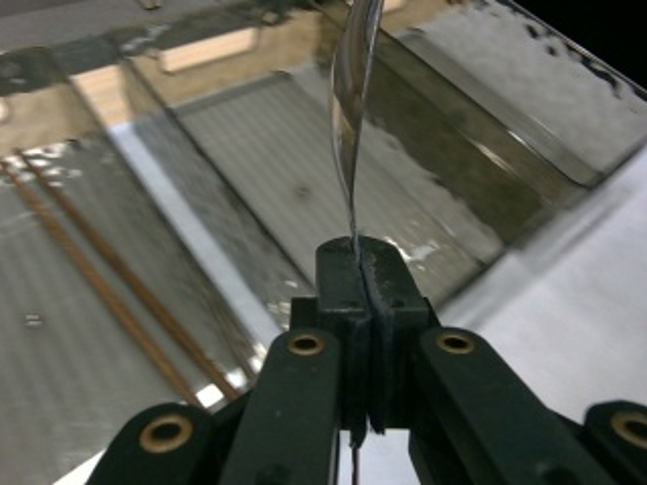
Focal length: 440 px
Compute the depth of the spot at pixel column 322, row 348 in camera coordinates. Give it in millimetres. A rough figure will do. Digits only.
71
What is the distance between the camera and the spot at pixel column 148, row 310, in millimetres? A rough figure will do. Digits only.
256
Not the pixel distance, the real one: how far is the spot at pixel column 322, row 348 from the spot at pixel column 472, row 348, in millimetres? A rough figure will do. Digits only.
24
